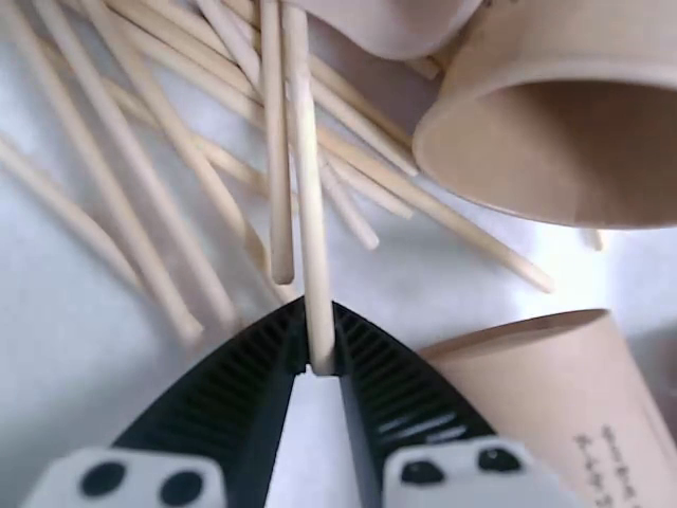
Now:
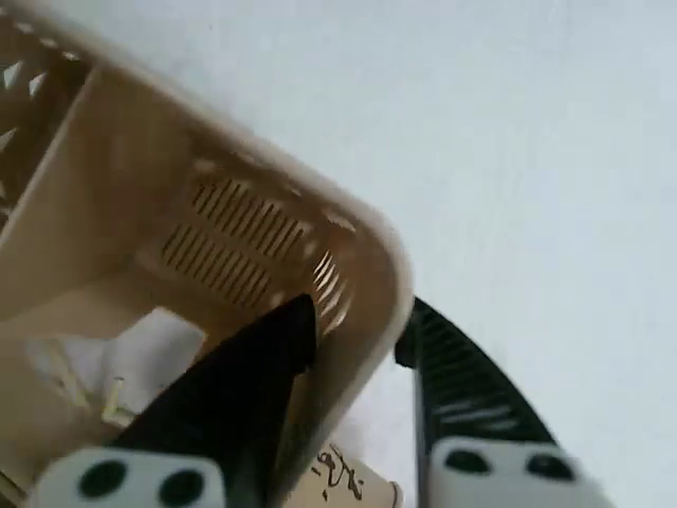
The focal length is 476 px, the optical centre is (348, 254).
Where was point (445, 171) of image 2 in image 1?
out of view
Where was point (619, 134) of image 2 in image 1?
out of view
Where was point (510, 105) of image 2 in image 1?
out of view
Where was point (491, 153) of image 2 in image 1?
out of view
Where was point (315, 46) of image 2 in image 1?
out of view
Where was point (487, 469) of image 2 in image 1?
on the gripper
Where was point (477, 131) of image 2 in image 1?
out of view
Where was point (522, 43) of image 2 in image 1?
out of view
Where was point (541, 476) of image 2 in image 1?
on the gripper
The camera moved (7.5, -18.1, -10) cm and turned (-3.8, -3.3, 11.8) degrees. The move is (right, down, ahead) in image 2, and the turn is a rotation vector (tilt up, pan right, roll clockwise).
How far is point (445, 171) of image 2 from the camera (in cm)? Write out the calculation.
Same point in image 1: out of view, so can't triangulate
Depth by eye ≈ 26.6 cm
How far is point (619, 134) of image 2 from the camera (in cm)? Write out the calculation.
Same point in image 1: out of view, so can't triangulate
Depth by eye ≈ 27.8 cm
